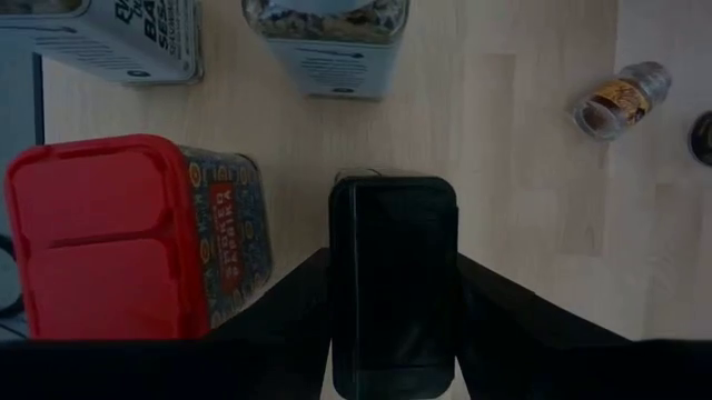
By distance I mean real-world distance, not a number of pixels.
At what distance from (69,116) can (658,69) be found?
40.7cm

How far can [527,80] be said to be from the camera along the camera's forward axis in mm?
302

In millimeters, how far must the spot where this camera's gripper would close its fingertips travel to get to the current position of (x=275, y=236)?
77

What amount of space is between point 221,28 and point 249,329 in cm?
14.8

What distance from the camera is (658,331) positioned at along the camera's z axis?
314 mm

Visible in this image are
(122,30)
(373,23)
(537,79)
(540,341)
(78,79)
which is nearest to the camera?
(540,341)

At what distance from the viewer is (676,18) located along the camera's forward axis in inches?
11.67

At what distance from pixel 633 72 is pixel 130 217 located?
36.9 cm

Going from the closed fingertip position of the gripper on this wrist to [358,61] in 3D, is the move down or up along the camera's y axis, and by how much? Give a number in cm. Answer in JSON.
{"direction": "up", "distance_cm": 6.1}

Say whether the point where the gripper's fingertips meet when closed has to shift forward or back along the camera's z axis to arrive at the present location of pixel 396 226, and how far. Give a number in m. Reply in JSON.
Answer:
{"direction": "back", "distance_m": 0.025}

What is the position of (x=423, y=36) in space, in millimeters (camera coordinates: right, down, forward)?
(29, -75, 160)

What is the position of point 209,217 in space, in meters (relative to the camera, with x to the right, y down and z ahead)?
(-0.045, 0.004, 0.109)

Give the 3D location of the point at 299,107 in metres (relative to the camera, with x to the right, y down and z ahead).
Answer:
(-0.027, -0.044, 0.163)

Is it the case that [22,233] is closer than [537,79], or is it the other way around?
[22,233]

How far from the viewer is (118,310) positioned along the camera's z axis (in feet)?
0.302

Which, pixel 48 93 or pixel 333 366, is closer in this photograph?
pixel 333 366

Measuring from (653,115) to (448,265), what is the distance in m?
0.326

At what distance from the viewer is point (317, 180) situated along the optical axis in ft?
0.544

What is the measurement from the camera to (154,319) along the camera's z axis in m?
0.092

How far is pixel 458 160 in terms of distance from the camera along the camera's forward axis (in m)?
0.164

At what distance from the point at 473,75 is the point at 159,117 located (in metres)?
0.243

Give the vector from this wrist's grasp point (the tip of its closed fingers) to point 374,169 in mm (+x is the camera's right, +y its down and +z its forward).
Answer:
(-3, -35, 56)

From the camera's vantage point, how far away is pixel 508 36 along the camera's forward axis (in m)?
0.300

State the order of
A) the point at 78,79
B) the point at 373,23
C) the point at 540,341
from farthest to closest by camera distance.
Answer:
the point at 78,79
the point at 373,23
the point at 540,341

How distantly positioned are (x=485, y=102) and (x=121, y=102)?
260 mm

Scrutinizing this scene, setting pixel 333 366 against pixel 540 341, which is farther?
pixel 333 366

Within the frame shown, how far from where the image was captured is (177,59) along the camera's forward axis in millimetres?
138
